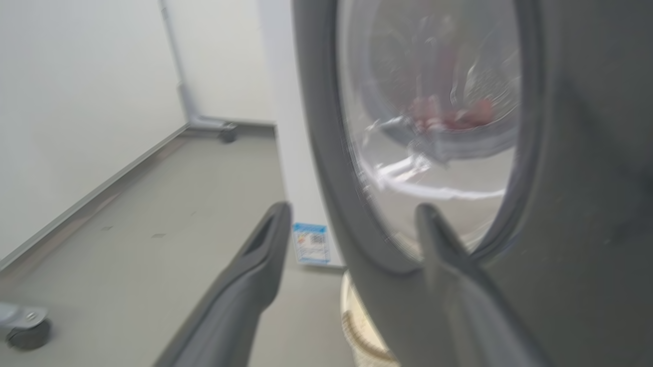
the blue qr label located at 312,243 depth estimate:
62.3 cm
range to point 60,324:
59.8 cm
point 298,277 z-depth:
66.2 cm
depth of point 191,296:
63.3 cm
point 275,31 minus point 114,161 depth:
-59.1 cm
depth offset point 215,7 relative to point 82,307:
38.6 cm
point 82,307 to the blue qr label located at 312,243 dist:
45.5 cm
